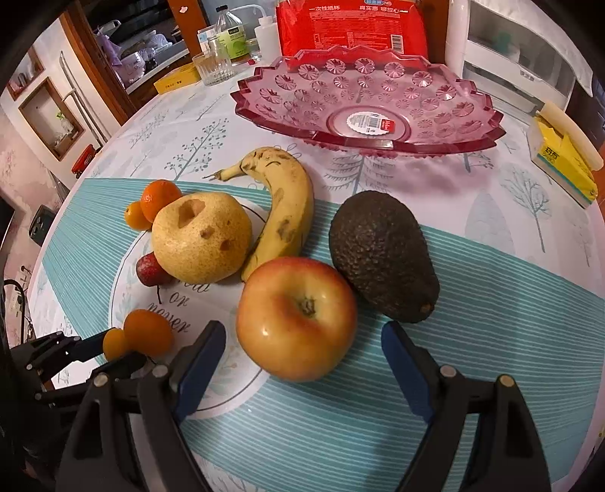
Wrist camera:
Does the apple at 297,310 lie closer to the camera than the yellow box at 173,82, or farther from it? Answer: Closer
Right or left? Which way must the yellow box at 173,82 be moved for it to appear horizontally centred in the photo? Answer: Right
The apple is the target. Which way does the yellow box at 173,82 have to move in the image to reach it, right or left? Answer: Right
